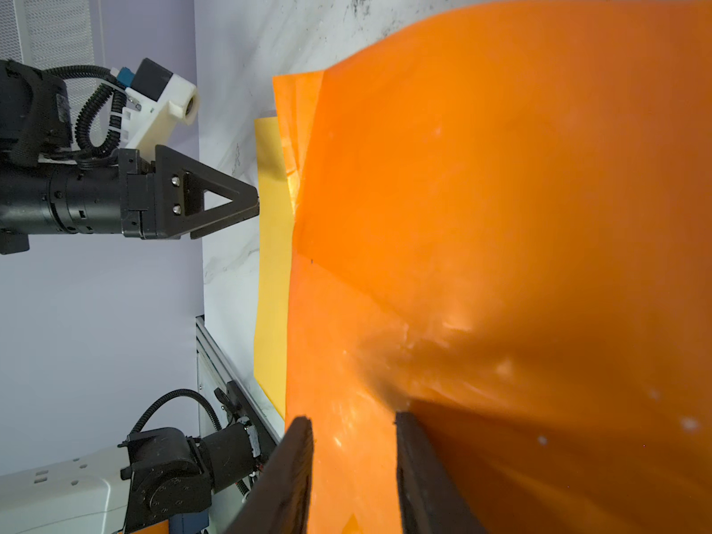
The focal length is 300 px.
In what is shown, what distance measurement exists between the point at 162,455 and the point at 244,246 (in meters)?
0.236

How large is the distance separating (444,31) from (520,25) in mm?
20

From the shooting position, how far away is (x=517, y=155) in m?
0.068

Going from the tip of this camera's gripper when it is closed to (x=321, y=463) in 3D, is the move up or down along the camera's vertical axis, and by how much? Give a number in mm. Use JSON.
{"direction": "down", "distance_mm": 27}

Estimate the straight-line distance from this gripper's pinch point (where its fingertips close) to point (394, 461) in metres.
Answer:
0.018

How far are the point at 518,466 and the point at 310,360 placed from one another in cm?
8.2

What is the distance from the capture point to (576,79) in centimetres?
6.2

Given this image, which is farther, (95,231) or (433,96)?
(95,231)

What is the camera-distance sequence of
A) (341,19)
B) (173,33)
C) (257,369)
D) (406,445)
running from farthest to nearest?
(173,33)
(257,369)
(341,19)
(406,445)

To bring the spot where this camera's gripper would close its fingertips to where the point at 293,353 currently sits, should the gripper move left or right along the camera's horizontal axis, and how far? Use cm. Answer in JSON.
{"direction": "left", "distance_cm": 2.8}

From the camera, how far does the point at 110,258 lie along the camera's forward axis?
51.5 centimetres

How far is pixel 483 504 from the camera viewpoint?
79 mm

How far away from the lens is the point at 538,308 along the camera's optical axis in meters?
0.071

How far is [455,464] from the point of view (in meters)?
0.084

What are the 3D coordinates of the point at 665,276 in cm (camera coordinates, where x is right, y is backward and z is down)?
(5.8, -5.7, 0.2)

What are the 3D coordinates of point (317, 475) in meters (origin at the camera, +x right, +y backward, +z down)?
(-0.016, -0.128, 0.082)

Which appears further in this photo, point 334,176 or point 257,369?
point 257,369

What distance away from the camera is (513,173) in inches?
2.70

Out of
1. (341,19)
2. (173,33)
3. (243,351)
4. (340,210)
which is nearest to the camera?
(340,210)

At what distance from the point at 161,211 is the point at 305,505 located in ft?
0.709

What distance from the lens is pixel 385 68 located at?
0.097 m

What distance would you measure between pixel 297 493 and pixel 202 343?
0.616 meters

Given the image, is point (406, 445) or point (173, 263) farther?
point (173, 263)

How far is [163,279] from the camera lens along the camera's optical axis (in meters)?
0.574

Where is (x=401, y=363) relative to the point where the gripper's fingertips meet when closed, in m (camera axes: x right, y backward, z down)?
(0.016, -0.001, -0.020)

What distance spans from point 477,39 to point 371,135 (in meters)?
0.038

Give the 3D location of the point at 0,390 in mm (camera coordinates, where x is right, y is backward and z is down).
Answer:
(-575, -478, 186)
